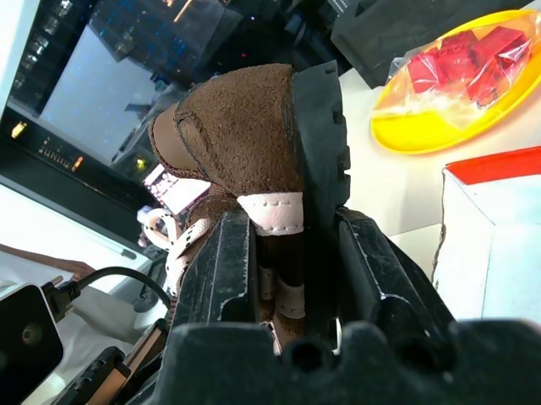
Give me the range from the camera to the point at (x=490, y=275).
23.6 cm from the camera.

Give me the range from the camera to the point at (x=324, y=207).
9.2 cm from the camera.

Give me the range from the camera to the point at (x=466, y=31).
36.8 cm from the camera.

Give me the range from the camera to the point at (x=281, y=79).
9.4 cm from the camera.

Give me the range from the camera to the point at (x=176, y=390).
4.7 cm from the camera.

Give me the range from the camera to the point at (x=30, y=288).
14.6 cm from the camera.

